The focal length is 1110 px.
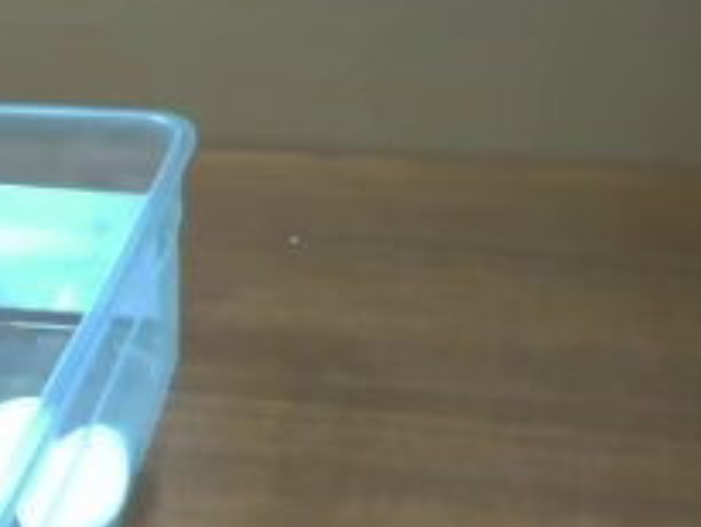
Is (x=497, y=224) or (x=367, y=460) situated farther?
(x=497, y=224)

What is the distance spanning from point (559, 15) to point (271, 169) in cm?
17.6

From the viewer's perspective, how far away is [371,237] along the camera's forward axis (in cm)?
54.8

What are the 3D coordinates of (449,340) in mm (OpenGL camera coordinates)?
(41, -31, -471)

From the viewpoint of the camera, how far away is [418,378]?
44.8cm

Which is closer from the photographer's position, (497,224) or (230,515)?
(230,515)

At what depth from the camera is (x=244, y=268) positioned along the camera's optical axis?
0.518 m

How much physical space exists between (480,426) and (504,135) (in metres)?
0.249

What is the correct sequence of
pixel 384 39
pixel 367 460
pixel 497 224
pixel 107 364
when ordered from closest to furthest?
pixel 107 364, pixel 367 460, pixel 497 224, pixel 384 39

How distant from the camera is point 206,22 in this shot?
1.989ft

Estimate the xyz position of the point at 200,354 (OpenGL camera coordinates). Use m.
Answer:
(-0.062, -0.037, -0.458)

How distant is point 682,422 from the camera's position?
1.399 feet

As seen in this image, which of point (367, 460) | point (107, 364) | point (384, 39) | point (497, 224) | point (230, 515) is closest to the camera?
point (107, 364)

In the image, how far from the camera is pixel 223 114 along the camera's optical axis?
634 millimetres

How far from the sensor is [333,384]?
441 millimetres

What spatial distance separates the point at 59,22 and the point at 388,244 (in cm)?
23.3

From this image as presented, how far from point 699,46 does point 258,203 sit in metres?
0.251

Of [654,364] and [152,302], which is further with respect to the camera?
[654,364]

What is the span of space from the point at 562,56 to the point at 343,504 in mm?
317

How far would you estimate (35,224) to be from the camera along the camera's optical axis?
0.445m

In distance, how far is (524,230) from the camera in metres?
0.560

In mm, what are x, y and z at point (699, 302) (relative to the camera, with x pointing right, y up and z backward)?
(155, -17, -504)

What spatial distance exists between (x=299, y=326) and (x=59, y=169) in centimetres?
12.1
